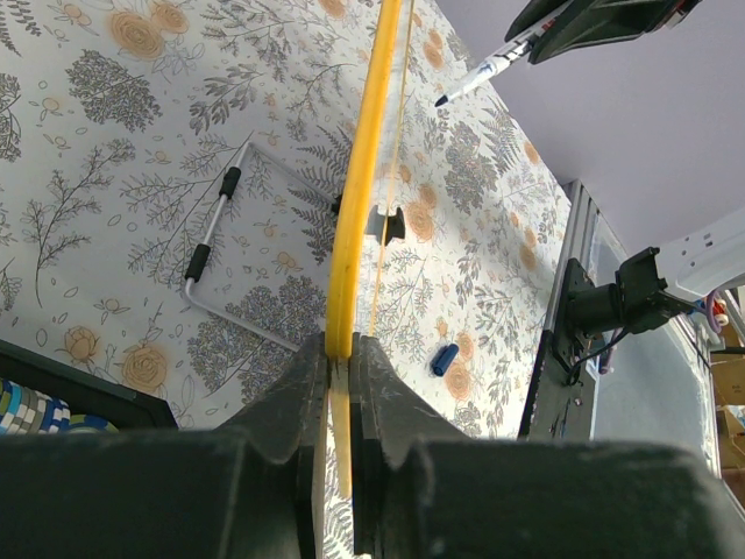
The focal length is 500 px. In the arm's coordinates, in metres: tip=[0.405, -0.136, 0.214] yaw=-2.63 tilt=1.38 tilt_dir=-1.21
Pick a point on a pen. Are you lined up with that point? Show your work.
Pen: pixel (516, 47)
Where the gripper would land if lowered straight down: (163, 420)
Offset right in the picture ≈ 0.081 m
Offset up in the picture ≈ 0.165 m
Picture right, in the arm's axes = (cos(yaw), sin(yaw)) = (cos(-2.63), sin(-2.63)) = (-0.872, -0.490)
Picture up, in the arm's axes = (-sin(yaw), cos(yaw)) = (0.490, -0.872)
Move = offset right · picture right + offset up · picture up = 0.081 · (-0.872, -0.490) + 0.165 · (0.490, -0.872) = (0.010, -0.184) m
Target = tip + move = (0.405, -0.136) + (0.010, -0.184) = (0.415, -0.320) m
Distance to move = √(0.010² + (-0.184)²) = 0.184 m
Lined up (within 0.02 m)? 0.184 ≥ 0.02, so no
